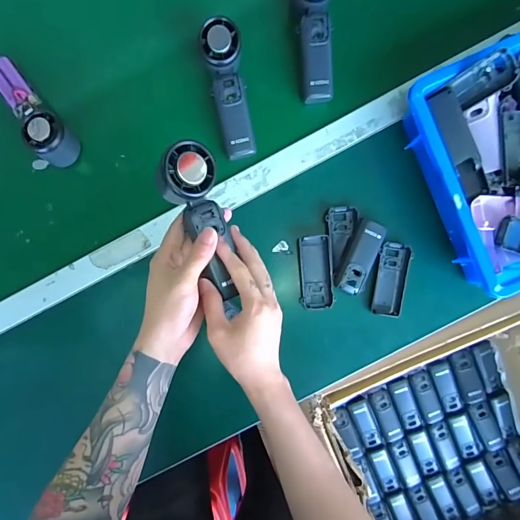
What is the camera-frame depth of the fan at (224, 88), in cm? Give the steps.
Opposite edges: (216, 16), (237, 159)
True span across the view ≈ 19.8 cm
Span in the image = √((237 - 216)² + (159 - 16)²) = 145 px
Focal length ≈ 370 px
Depth = focal length · true span / span in the image = 370 · 19.8 / 145 = 50.5 cm
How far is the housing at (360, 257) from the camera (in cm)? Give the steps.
Opposite edges: (375, 222), (345, 292)
True span across the view ≈ 10.9 cm
Span in the image = √((375 - 345)² + (292 - 222)²) = 76 px
Depth = focal length · true span / span in the image = 370 · 10.9 / 76 = 53.1 cm
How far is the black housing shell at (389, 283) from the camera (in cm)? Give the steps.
Opposite edges: (398, 242), (383, 315)
True span across the view ≈ 11.0 cm
Span in the image = √((398 - 383)² + (315 - 242)²) = 75 px
Depth = focal length · true span / span in the image = 370 · 11.0 / 75 = 54.3 cm
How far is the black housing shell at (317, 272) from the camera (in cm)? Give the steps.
Opposite edges: (313, 235), (317, 309)
True span across the view ≈ 10.7 cm
Span in the image = √((317 - 313)² + (309 - 235)²) = 74 px
Depth = focal length · true span / span in the image = 370 · 10.7 / 74 = 53.5 cm
